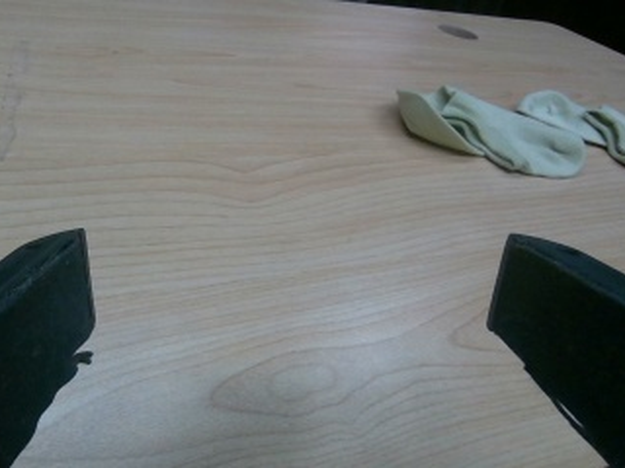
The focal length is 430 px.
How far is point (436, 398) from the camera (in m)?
0.15
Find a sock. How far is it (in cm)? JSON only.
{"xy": [459, 121], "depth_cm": 29.6}
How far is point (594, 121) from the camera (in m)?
0.34
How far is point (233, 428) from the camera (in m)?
0.13
